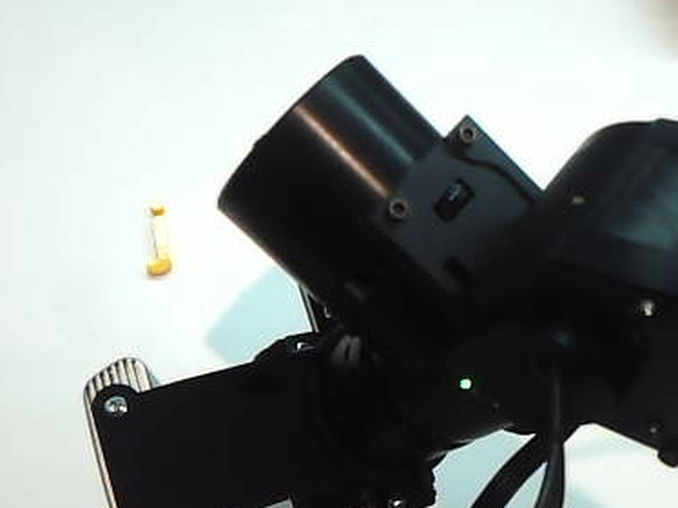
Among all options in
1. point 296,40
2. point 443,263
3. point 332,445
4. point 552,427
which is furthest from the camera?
point 296,40

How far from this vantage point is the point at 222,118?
487 mm

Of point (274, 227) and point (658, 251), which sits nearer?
point (658, 251)

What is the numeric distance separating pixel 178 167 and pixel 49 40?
0.105m

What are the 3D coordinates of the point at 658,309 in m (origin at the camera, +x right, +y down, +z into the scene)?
(0.063, 0.011, 0.156)

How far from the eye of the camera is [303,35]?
1.691 feet

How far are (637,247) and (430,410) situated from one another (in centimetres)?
10.3

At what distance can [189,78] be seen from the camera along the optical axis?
0.496 meters

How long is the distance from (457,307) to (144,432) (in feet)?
0.419

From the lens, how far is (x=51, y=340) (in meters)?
0.426

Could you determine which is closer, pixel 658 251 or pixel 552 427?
pixel 658 251

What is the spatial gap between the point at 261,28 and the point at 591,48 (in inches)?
8.23

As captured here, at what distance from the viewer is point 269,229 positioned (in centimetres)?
23.0

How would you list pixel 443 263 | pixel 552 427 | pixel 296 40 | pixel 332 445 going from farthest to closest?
1. pixel 296 40
2. pixel 332 445
3. pixel 443 263
4. pixel 552 427

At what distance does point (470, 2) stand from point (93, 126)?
0.243 metres

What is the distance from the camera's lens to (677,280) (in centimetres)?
15.4

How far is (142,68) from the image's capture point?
1.628 ft

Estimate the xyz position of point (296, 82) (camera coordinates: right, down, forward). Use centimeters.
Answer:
(-2.4, -10.0, 50.2)

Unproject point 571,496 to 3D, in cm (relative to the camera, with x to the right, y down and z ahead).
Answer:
(12.0, 12.6, 40.9)

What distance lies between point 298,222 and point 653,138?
94 mm

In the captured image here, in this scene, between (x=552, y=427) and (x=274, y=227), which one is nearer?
(x=552, y=427)

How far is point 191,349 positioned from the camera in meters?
0.429

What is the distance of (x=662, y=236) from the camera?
0.166 m
